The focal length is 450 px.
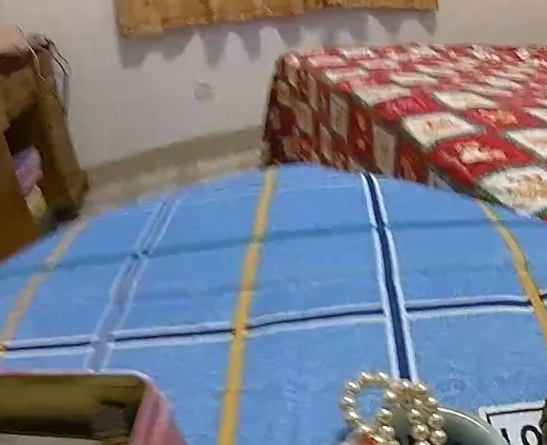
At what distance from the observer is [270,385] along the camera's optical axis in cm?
19.1

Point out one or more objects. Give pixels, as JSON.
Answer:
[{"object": "pearl necklace", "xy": [404, 421]}]

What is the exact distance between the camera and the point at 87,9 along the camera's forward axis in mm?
1782

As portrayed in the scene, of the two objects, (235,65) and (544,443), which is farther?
(235,65)

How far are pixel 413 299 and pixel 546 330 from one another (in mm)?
72

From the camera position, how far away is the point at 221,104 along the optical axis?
217.1 centimetres

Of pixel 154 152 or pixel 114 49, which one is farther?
pixel 154 152

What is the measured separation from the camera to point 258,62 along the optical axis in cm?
211.1

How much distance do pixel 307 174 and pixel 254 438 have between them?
0.796 ft

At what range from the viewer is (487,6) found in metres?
2.08

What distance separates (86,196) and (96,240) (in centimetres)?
194.2

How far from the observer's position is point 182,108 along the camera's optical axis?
2135mm

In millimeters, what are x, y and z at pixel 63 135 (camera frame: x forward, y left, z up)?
(1857, 931, 441)

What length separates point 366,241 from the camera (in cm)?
27.1

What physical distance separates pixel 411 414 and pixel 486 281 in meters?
0.11

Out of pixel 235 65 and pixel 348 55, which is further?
pixel 235 65

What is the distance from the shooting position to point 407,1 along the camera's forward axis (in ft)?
6.54

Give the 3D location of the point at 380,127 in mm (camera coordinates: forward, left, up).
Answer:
(648, -152, 145)
